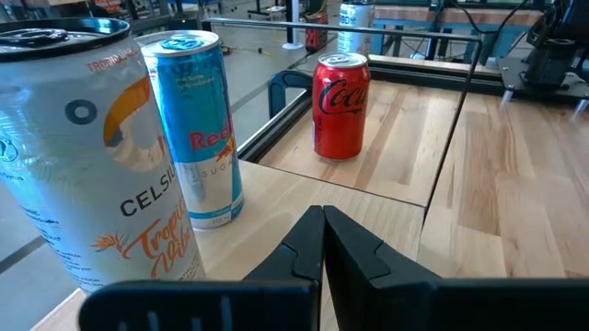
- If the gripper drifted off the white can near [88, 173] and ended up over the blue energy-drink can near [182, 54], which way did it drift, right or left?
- Right.
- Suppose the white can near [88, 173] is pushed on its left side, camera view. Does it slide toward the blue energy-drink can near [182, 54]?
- Yes.
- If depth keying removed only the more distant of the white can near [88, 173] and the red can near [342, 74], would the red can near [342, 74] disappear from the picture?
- Yes.
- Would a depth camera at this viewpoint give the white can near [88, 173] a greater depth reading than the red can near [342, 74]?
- No.
